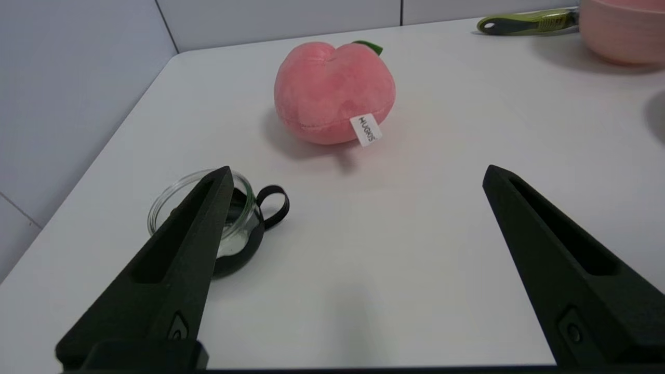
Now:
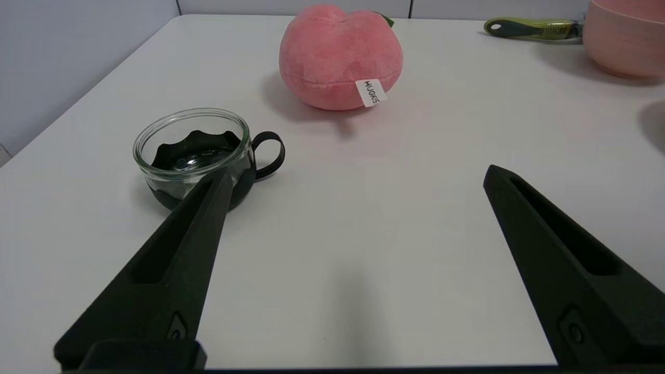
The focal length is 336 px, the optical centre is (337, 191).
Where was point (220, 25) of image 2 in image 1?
[216, 60]
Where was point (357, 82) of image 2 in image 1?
[352, 119]
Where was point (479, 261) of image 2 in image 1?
[485, 294]
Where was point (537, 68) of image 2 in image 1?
[535, 67]
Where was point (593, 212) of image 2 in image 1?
[599, 227]
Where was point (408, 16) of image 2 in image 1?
[400, 23]
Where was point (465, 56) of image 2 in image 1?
[460, 62]
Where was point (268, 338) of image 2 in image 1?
out of view
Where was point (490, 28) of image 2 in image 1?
[484, 27]
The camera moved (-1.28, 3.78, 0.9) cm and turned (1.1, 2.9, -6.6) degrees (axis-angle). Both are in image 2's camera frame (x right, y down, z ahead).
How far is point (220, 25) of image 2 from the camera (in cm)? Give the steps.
In image 1: (216, 60)
Lens distortion: small
Corrected for the turn = (216, 60) rotated by (-1.1, -2.9, 6.6) degrees = (213, 51)
Parallax in y = 51 − 25 = 26 px
Pixels from centre = 51 − 191 = -140 px
Depth = (focal length × move down − pixels from centre × move ahead) / parallax = (336 × 3.78 − (-140) × 0.9) / 26 = (1270.08 − (-126)) / 26 = 1396.08 / 26 = 53.7 cm
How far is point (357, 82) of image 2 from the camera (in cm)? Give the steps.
In image 1: (352, 119)
Lens distortion: small
Corrected for the turn = (352, 119) rotated by (-1.1, -2.9, 6.6) degrees = (343, 127)
Parallax in y = 127 − 82 = 45 px
Pixels from centre = 127 − 191 = -64 px
Depth = (focal length × move down − pixels from centre × move ahead) / parallax = (336 × 3.78 − (-64) × 0.9) / 45 = (1270.08 − (-57.6)) / 45 = 1327.68 / 45 = 29.5 cm
